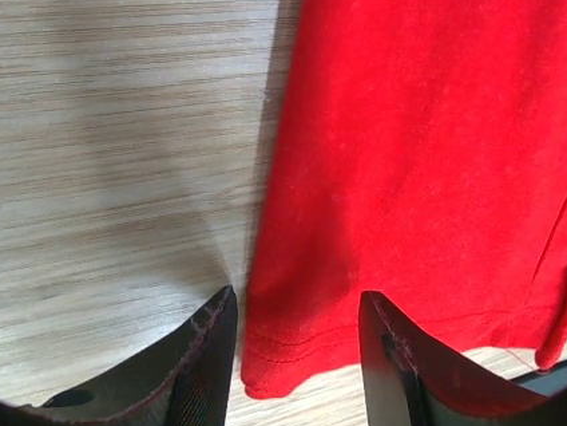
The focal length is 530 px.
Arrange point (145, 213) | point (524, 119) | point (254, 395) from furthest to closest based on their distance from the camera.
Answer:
point (254, 395) → point (524, 119) → point (145, 213)

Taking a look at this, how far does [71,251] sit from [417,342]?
8.1 centimetres

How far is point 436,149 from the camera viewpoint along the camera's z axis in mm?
143

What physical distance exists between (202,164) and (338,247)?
0.149ft

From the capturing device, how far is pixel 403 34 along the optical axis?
0.12 meters

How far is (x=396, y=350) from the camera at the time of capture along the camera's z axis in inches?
3.73

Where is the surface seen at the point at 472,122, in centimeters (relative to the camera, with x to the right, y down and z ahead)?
(5.2, -2.5, 14.3)

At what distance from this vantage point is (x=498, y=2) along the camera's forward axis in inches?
4.94

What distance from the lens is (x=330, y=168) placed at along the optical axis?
0.13 m

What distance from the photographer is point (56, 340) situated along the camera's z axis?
0.14 meters

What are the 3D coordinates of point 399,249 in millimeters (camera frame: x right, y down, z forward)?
(35, 11, 157)

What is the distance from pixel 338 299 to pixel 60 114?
0.298 feet

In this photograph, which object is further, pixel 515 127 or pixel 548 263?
pixel 548 263

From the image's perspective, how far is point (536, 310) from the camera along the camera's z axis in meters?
0.20

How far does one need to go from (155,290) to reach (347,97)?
7.0cm

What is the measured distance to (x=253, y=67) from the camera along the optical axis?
11.6 centimetres

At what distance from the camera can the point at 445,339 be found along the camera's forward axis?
0.19 m

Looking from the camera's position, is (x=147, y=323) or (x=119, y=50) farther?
(x=147, y=323)

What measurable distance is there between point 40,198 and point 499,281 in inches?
5.78

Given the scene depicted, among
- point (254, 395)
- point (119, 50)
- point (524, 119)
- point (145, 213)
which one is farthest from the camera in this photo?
point (254, 395)

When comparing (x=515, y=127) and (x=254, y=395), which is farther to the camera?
(x=254, y=395)

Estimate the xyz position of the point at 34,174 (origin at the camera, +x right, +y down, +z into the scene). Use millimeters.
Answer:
(-52, -8, 112)

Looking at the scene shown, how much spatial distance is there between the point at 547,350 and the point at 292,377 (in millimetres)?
116
